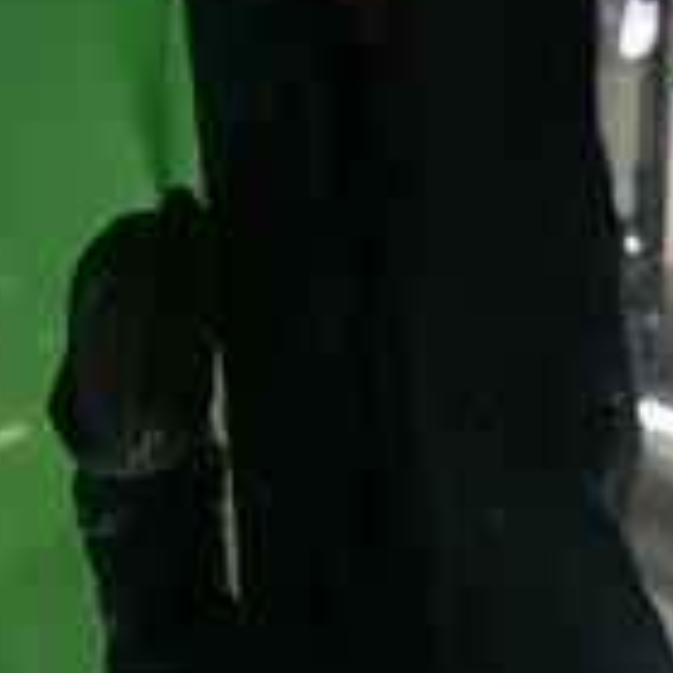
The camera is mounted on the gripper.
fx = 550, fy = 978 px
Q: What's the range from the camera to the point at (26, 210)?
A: roughly 103.8 cm
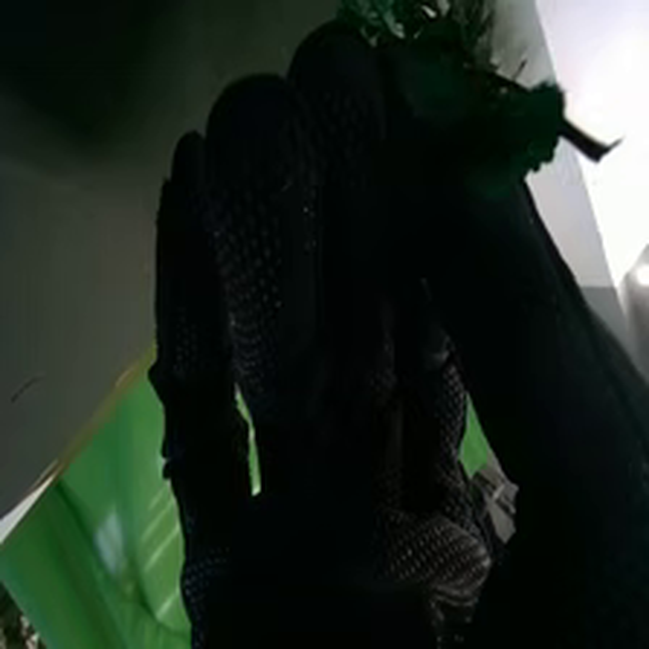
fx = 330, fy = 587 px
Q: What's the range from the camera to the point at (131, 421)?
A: roughly 122.5 cm
